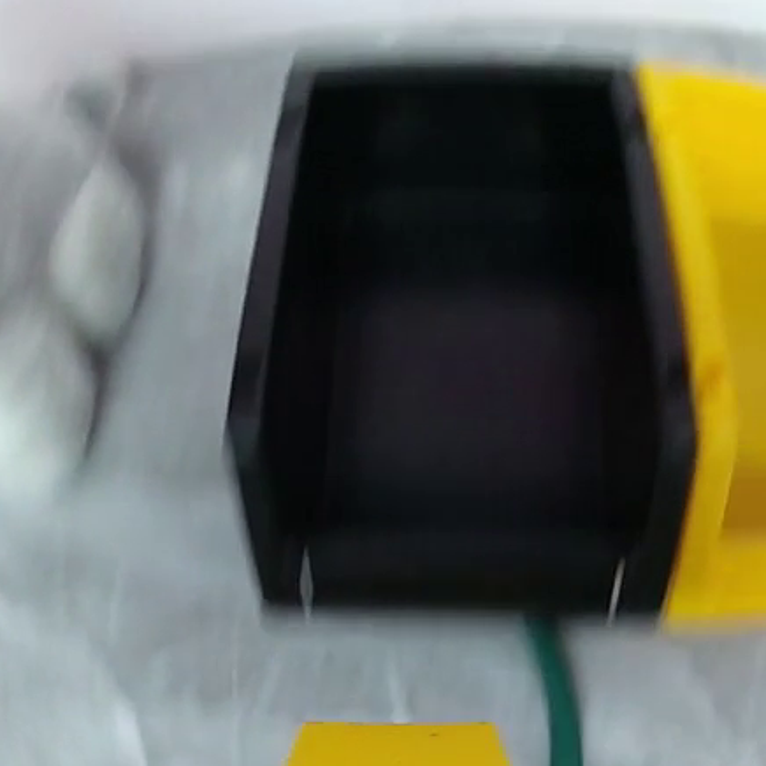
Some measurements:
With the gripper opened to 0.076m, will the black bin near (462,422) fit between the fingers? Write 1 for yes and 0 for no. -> 0
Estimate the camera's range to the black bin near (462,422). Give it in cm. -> 26.1
